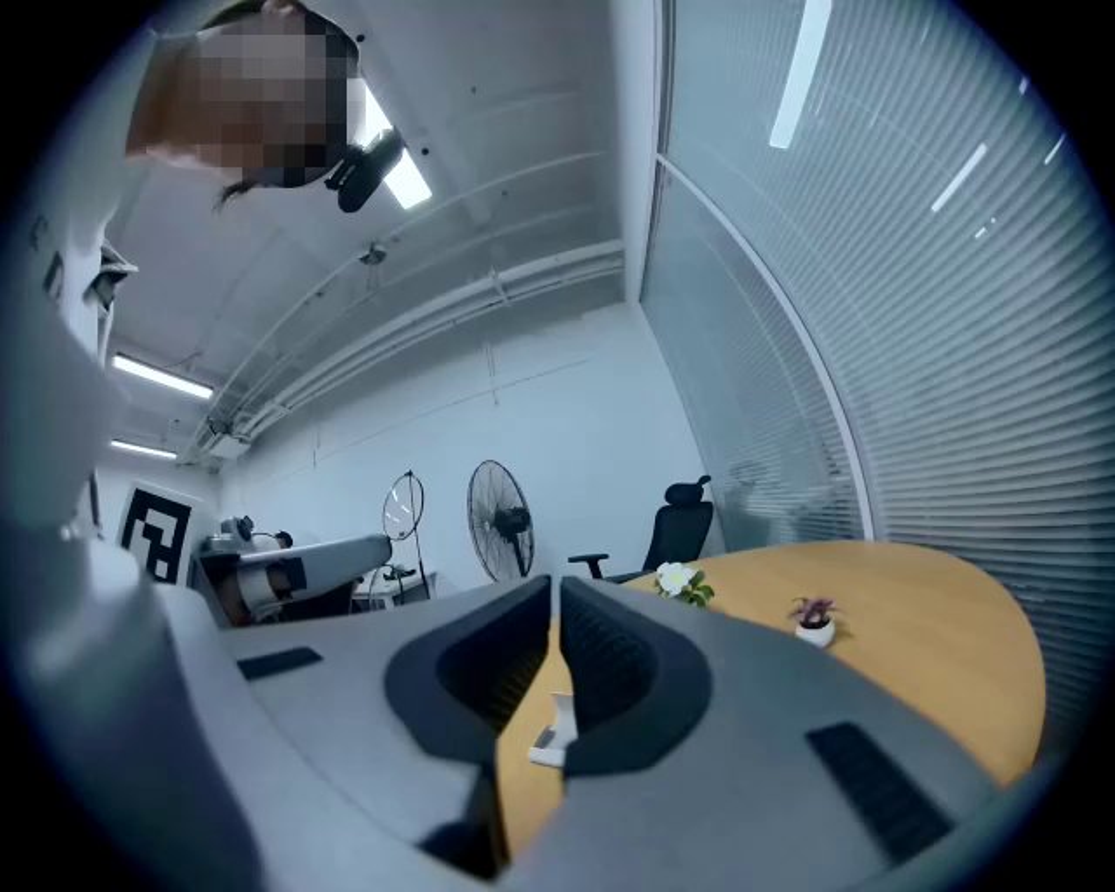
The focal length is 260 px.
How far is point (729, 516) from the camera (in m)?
1.385
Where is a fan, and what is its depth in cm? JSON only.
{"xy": [500, 525], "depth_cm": 155.1}
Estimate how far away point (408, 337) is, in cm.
201.1
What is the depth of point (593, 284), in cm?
231.4
